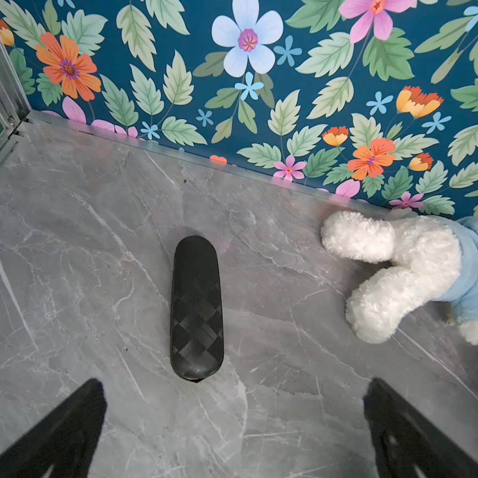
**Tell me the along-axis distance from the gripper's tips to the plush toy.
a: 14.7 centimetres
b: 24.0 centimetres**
b

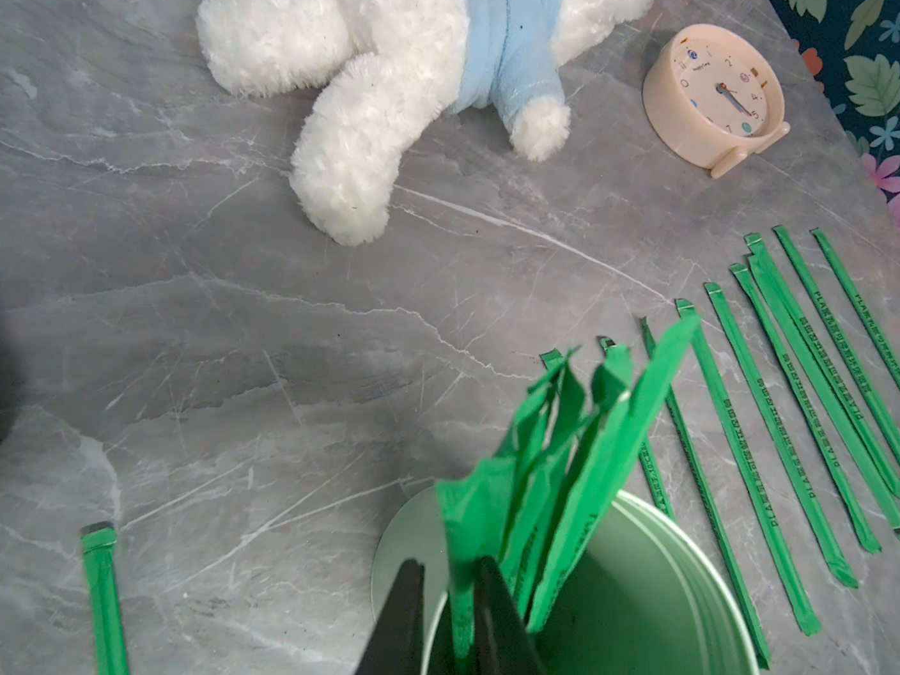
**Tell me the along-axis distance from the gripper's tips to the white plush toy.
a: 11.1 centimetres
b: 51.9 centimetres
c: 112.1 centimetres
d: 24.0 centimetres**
d

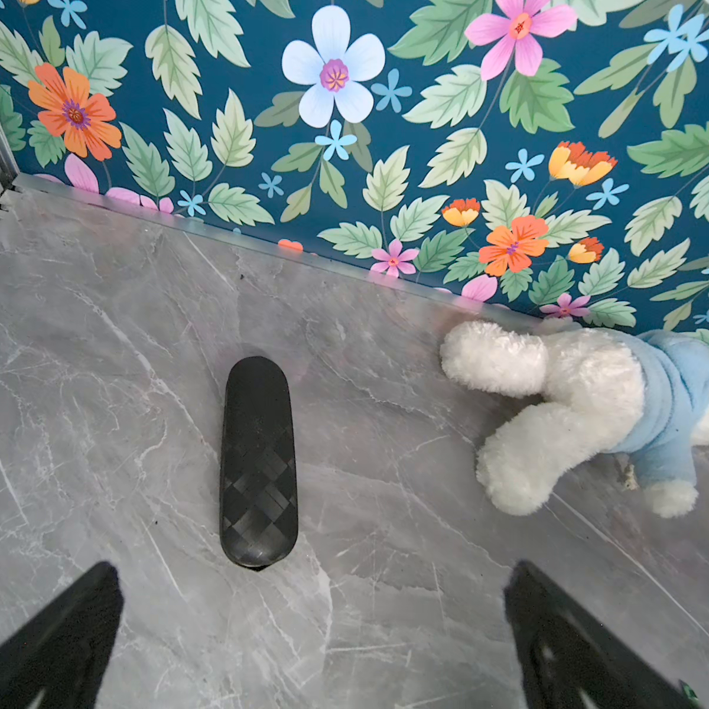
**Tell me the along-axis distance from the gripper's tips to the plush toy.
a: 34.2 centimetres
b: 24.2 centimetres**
b

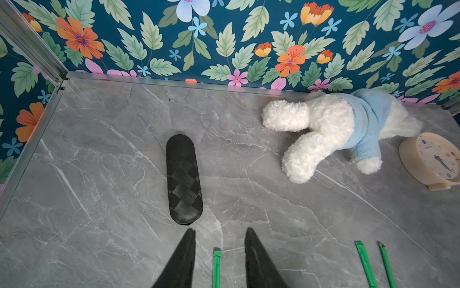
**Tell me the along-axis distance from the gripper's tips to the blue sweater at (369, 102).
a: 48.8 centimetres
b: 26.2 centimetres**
b

